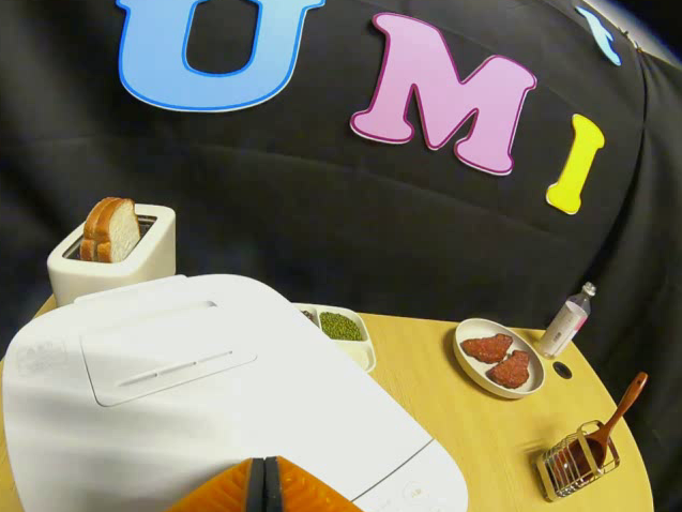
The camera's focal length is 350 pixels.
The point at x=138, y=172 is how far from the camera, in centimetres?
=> 46.8 centimetres
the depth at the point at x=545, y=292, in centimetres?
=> 84.8 centimetres
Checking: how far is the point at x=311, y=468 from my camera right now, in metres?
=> 0.138 metres
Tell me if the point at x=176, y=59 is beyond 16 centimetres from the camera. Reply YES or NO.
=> YES
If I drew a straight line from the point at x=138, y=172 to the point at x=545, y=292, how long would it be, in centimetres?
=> 101.0 centimetres
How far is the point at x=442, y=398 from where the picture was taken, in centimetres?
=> 46.4 centimetres
